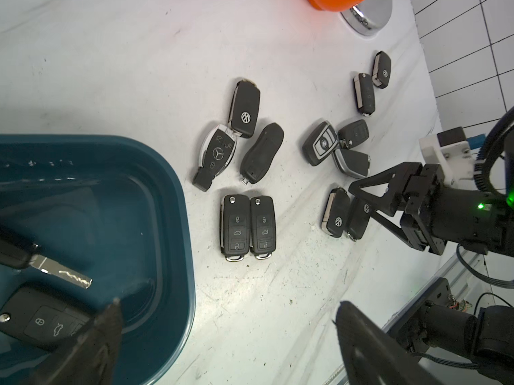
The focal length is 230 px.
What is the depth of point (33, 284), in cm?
17.1
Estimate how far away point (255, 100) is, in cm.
27.7
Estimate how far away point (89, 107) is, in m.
0.209
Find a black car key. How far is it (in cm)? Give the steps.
Location: (257, 161)
Edges: (243, 182), (280, 127)
Size in pixels = sqrt((280 - 243)^2 + (182 - 127)^2) = 66 px
Actual size: about 8.1 cm
Distance from the camera = focal length * actual size / size in pixels = 230 * 8.1 / 66 = 28.2 cm
